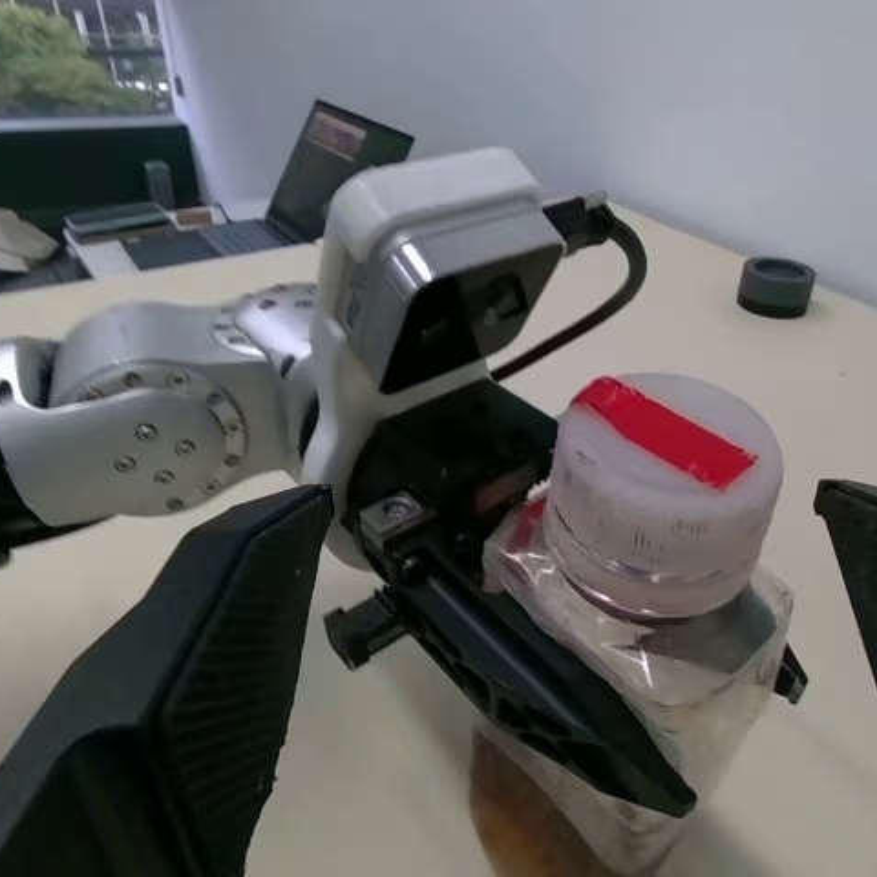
Does the white cap fit in 0.075 meters of space side to side? Write 1 for yes and 0 for no.
1
Estimate the actual length of the red label strip located at (x=665, y=433). Measure in meters.
0.034 meters
In three-dimensional space, how far apart are the bottle located at (x=629, y=561) and the red label strip located at (x=665, y=433) in meters?
0.024 meters
